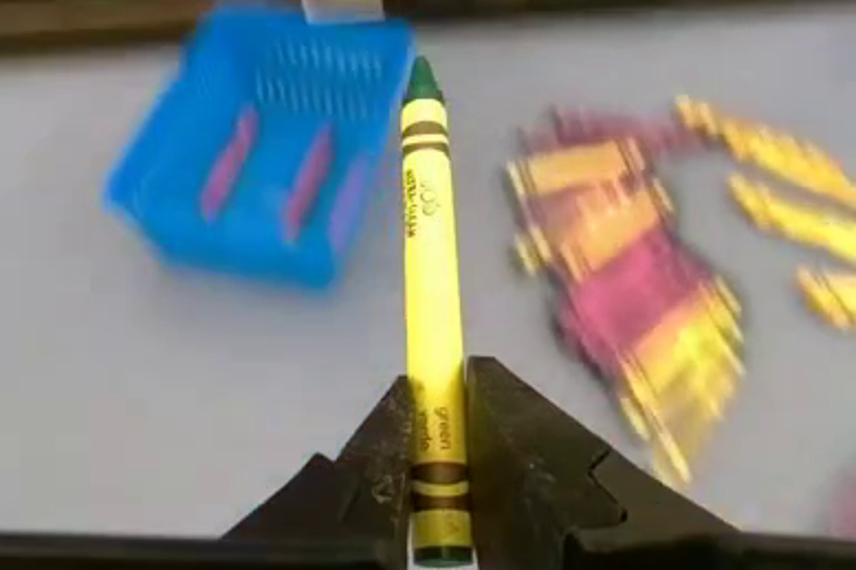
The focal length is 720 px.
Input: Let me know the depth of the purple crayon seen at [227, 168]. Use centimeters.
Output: 38.8 cm
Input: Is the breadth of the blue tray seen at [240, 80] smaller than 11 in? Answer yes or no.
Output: yes
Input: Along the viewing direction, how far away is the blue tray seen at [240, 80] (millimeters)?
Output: 419 mm
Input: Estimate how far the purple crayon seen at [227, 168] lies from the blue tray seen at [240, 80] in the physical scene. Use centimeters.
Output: 6.5 cm
